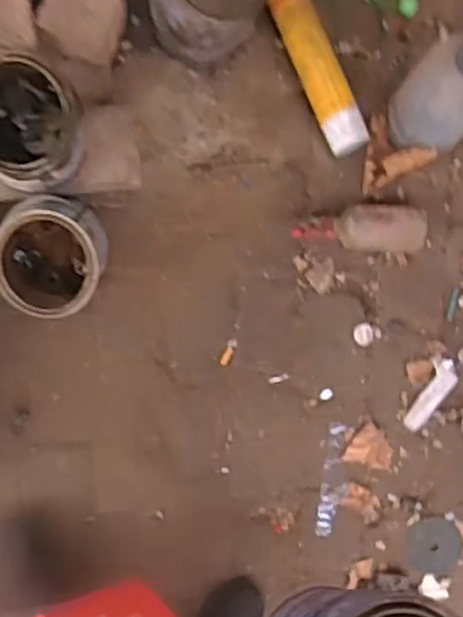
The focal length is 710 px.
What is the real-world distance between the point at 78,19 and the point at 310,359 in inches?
24.68

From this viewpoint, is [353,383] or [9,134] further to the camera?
[353,383]

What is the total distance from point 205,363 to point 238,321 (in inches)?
3.56

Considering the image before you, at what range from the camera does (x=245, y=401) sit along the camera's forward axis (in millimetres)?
1215

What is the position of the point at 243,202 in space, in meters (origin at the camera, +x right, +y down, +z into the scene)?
(0.019, -0.168, 1.228)

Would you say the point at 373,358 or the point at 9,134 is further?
the point at 373,358

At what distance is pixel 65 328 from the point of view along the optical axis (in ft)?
3.922

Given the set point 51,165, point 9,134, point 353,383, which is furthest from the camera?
point 353,383

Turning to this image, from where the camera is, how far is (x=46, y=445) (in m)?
1.182

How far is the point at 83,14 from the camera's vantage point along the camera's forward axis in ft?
3.696

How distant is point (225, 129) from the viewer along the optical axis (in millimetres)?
1226

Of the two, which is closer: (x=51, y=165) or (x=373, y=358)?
(x=51, y=165)

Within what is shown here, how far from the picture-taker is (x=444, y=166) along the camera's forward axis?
1.234 metres

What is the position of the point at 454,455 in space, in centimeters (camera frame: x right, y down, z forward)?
(38.5, 25.7, 121.3)

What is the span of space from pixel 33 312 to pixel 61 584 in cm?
47.1

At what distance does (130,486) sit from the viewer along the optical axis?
1.179 m

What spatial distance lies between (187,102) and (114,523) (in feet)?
2.301

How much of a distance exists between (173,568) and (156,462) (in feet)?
0.616

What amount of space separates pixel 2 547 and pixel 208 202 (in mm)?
671

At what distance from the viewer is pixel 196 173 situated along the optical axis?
1.221 metres

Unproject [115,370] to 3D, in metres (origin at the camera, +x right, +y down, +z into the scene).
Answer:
(-0.195, 0.108, 1.194)

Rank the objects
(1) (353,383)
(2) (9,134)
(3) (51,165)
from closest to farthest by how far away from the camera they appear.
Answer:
(3) (51,165) < (2) (9,134) < (1) (353,383)

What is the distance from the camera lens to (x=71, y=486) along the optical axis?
1169 mm
